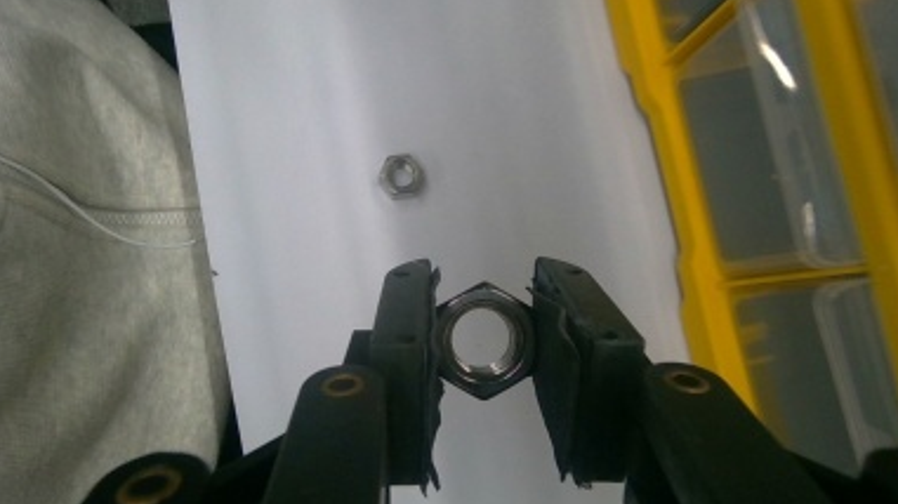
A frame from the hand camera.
Question: Does the hex nut at x=401, y=173 have to move farther from or closer to the camera to get to the steel nut at x=481, y=378?
Answer: closer

Question: Relative to where the hex nut at x=401, y=173 is in the frame, is the steel nut at x=481, y=378 up or down?
Answer: down

Question: At a 1 centimeter opening, is the hex nut at x=401, y=173 narrow enough for the gripper fingers? Answer yes or no.
Answer: No

